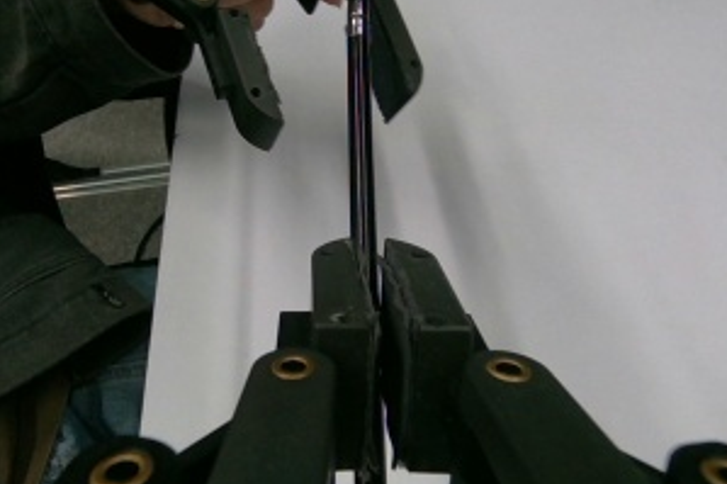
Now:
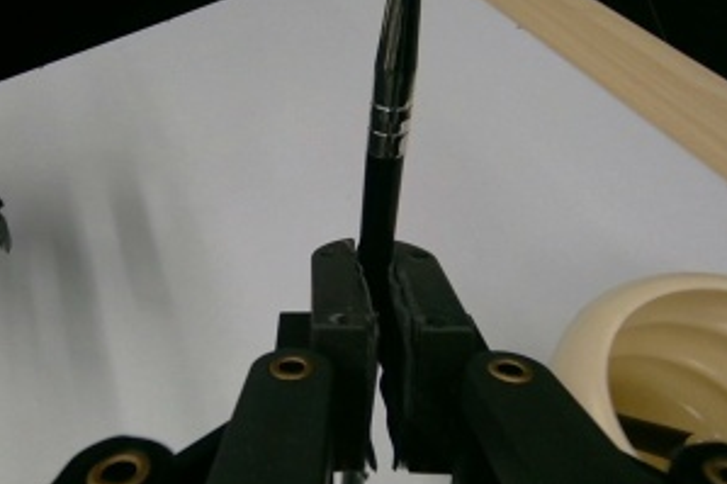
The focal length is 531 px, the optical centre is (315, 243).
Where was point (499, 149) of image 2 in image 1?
out of view
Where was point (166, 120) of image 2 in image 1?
[476, 43]
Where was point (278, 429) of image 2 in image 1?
on the gripper
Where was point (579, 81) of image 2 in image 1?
out of view
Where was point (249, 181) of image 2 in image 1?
[583, 121]
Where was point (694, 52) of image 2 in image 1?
out of view
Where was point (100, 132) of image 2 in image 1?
hidden
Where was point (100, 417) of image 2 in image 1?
hidden
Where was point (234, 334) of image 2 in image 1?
[574, 276]
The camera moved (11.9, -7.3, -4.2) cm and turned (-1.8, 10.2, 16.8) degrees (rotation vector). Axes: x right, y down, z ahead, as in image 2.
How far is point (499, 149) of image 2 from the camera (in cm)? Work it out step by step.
Same point in image 1: out of view, so can't triangulate
Depth ≈ 35.3 cm
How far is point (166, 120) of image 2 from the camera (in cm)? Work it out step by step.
Same point in image 1: (476, 43)
Lens distortion: small
Without the rotation = (476, 43) rotated by (1.8, -10.2, -16.8) degrees = (315, 6)
Parallax in x = 315 - 166 = 149 px
Pixels from centre = 315 - 315 = 0 px
Depth = (focal length · move right - pixels from centre · move ahead) / parallax = (531 · 11.9 - 0 · (-4.2)) / 149 = (6318.9 - 0) / 149 = 6318.9 / 149 = 42.4 cm
